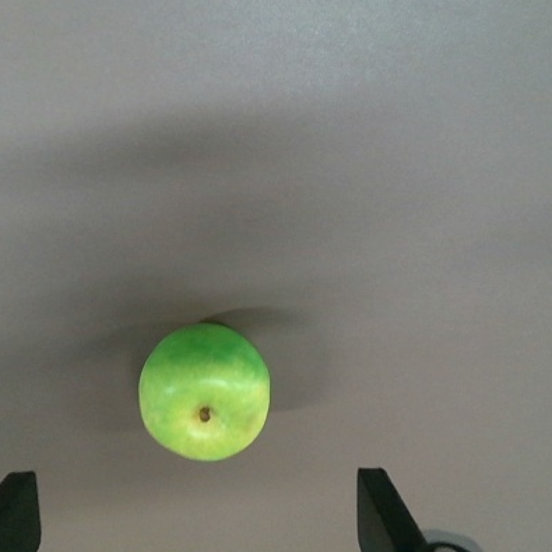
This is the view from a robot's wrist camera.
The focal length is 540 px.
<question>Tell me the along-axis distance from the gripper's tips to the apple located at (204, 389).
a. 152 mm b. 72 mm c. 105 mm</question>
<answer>a. 152 mm</answer>
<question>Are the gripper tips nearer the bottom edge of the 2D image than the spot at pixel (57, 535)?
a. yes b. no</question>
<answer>b. no</answer>
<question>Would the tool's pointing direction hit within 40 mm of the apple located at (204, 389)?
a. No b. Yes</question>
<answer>b. Yes</answer>
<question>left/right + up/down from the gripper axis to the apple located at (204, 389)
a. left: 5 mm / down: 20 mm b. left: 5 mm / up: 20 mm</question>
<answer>a. left: 5 mm / down: 20 mm</answer>
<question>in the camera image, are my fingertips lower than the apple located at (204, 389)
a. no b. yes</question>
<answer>b. yes</answer>
